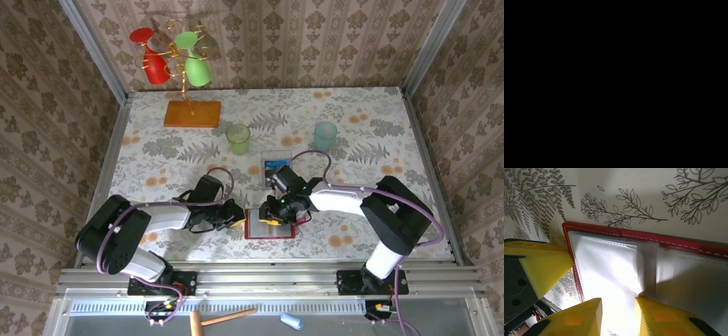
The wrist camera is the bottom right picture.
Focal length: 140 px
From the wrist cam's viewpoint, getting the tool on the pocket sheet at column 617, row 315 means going down.
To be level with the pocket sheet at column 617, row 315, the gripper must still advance 2.0 cm.
